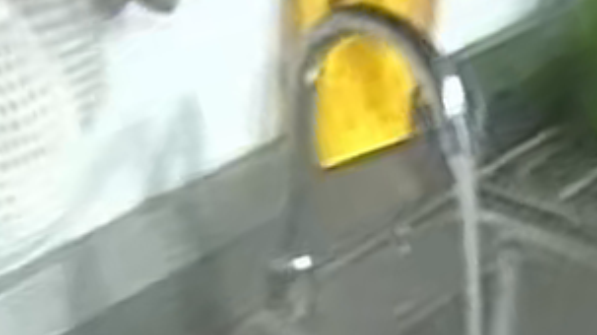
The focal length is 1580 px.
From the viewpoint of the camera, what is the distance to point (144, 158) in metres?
1.142

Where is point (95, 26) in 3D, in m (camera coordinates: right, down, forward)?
(-0.133, -0.093, 1.054)

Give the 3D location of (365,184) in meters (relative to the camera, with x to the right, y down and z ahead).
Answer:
(0.056, 0.014, 1.319)

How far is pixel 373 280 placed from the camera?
135.7 cm

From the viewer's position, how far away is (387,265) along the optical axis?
1373 mm

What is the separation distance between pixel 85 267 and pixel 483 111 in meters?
0.540

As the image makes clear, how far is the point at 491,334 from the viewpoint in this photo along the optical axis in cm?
141.7

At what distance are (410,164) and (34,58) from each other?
48.7 centimetres

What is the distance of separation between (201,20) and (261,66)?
8.0cm

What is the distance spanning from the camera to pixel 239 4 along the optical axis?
1.212 m

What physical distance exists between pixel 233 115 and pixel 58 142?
0.773 ft

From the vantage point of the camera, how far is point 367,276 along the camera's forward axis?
4.418 ft

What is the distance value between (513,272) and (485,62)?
22.1 cm

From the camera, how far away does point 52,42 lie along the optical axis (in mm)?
1006

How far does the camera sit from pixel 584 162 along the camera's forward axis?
1.556m

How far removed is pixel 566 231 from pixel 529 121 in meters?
0.147

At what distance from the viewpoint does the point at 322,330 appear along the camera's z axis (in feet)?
4.128

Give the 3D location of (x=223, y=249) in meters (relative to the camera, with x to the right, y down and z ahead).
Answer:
(-0.057, 0.063, 1.230)
